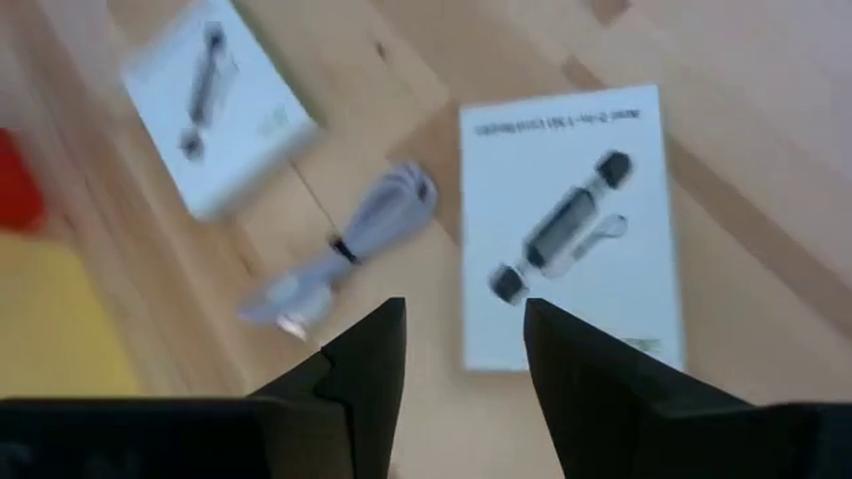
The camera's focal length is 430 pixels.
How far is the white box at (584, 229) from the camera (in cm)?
16.9
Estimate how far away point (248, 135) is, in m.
0.227
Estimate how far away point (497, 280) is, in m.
0.180
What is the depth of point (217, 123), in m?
0.233
